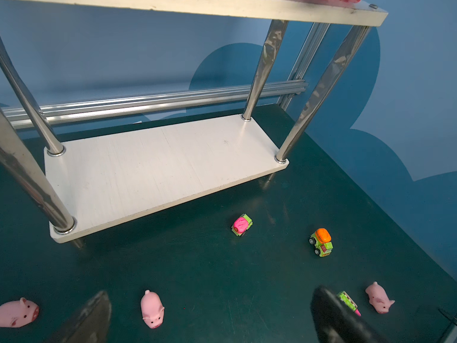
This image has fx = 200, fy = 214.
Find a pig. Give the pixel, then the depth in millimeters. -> (x=152, y=309), 305 mm
